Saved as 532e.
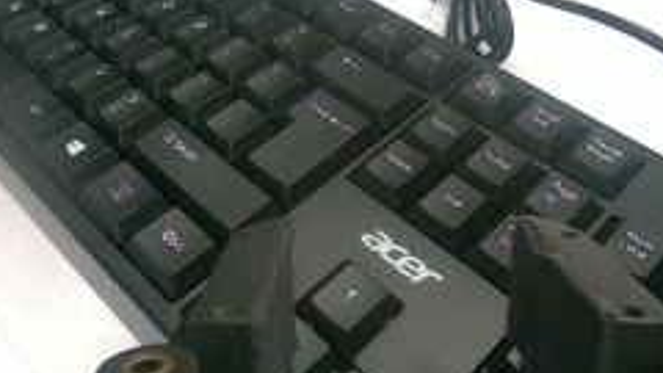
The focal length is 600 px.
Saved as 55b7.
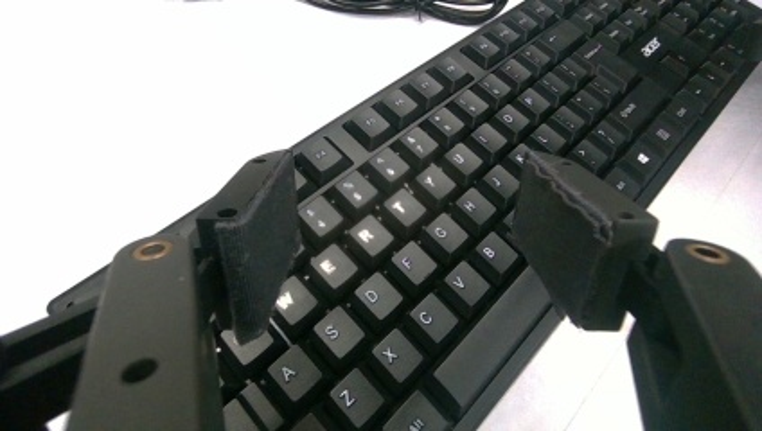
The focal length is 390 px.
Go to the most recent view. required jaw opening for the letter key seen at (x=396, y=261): 1.6 cm.
